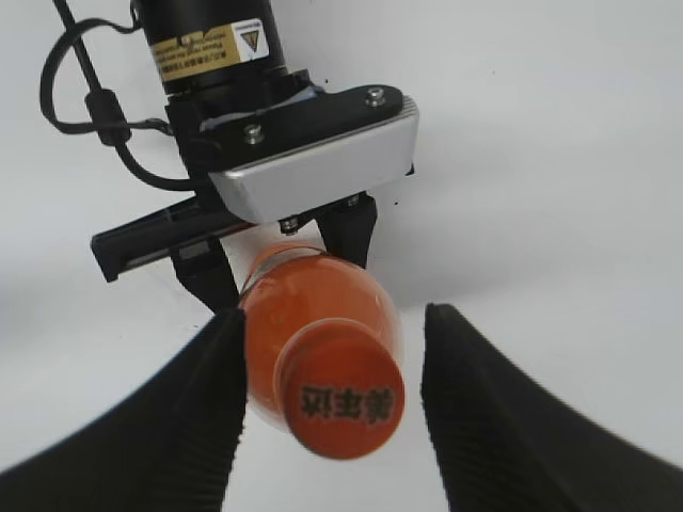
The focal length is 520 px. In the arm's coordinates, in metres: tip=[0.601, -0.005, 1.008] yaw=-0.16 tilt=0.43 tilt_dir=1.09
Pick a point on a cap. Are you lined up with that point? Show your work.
Cap: at (339, 394)
Spot straight below the gripper: (339, 347)
Offset right in the image ≈ -0.001 m
Offset up in the image ≈ -0.009 m
Image right, in the arm's axes = (cos(yaw), sin(yaw)) = (cos(-0.16), sin(-0.16)) = (0.987, -0.159)
Image up, in the arm's axes = (-sin(yaw), cos(yaw)) = (0.159, 0.987)
Move = offset right * image right + offset up * image up = -0.001 * (0.987, -0.159) + (-0.009) * (0.159, 0.987) = (-0.002, -0.009) m
Goal = tip + move = (0.601, -0.005) + (-0.002, -0.009) = (0.599, -0.014) m
Length of the move = sqrt((-0.002)^2 + (-0.009)^2) = 0.009 m
Lined up (within 0.02 m)? 0.009 < 0.02, so yes
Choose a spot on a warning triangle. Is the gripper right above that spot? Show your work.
Warning triangle: at (251, 41)
Spot straight below the gripper: (339, 347)
Offset right in the image ≈ -0.019 m
Offset up in the image ≈ 0.104 m
Image right, in the arm's axes = (cos(yaw), sin(yaw)) = (cos(-0.16), sin(-0.16)) = (0.987, -0.159)
Image up, in the arm's axes = (-sin(yaw), cos(yaw)) = (0.159, 0.987)
Move = offset right * image right + offset up * image up = -0.019 * (0.987, -0.159) + 0.104 * (0.159, 0.987) = (-0.002, 0.106) m
Goal = tip + move = (0.601, -0.005) + (-0.002, 0.106) = (0.599, 0.101) m
Length of the move = sqrt((-0.002)^2 + 0.106^2) = 0.106 m
Lined up (within 0.02 m)? 0.106 >= 0.02, so no
